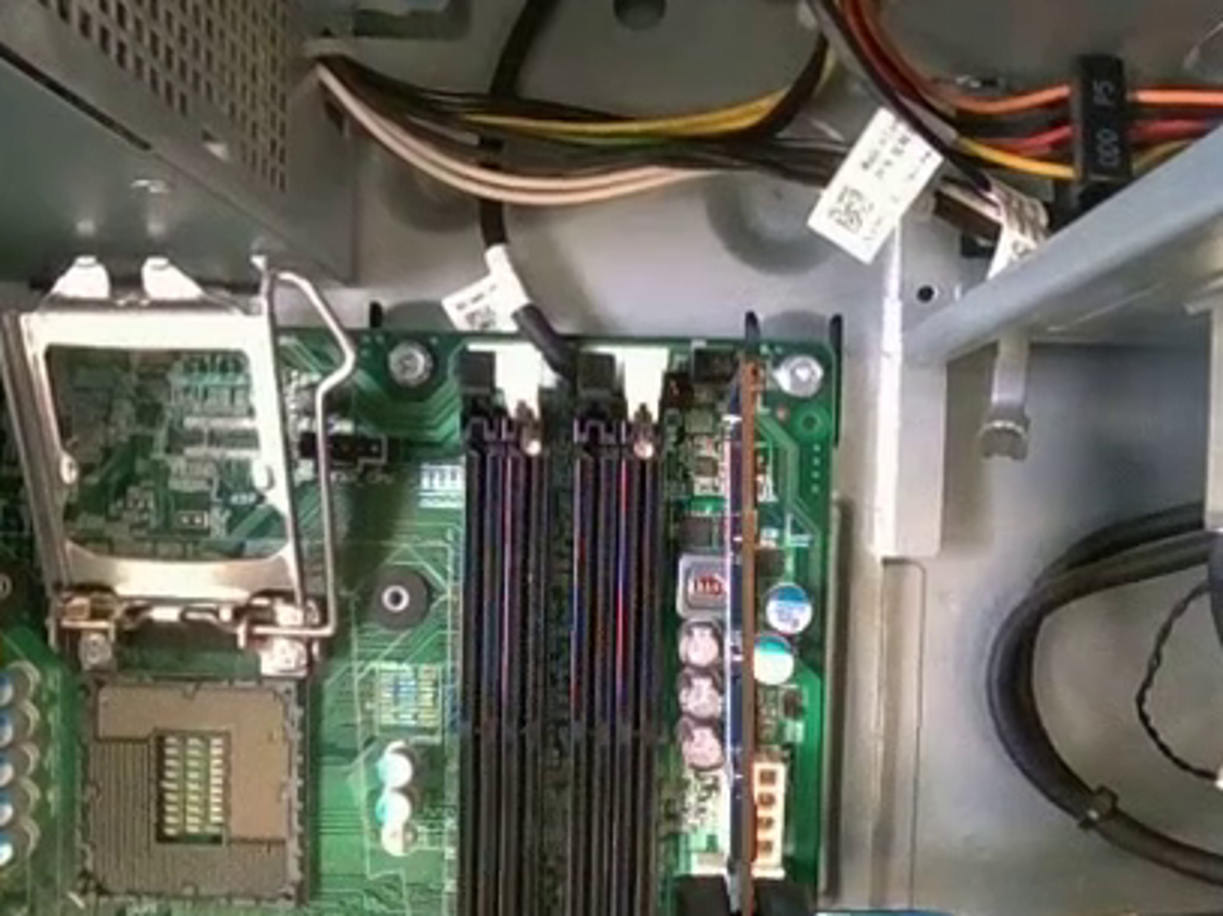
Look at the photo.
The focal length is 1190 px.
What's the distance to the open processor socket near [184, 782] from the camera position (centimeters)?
The depth is 22.3 cm.
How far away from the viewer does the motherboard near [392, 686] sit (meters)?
0.223 m, roughly.
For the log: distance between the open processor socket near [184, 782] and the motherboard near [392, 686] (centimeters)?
I'd say 4.3 cm.
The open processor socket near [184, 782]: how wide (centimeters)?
I'd put it at 4.0 cm.
